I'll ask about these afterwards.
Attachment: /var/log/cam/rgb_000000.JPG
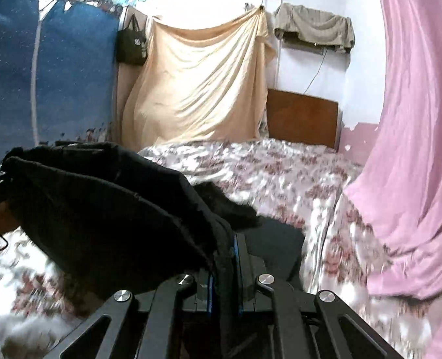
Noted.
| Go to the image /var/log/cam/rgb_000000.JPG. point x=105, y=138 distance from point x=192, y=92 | 30.2 in |
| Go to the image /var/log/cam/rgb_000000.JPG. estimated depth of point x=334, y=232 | 19.6 in |
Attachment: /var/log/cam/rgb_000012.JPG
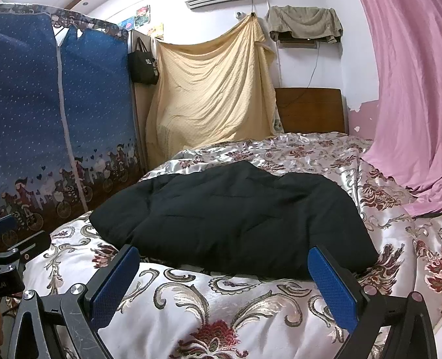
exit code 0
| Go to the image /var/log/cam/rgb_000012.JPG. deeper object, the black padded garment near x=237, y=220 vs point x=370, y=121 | point x=370, y=121 |
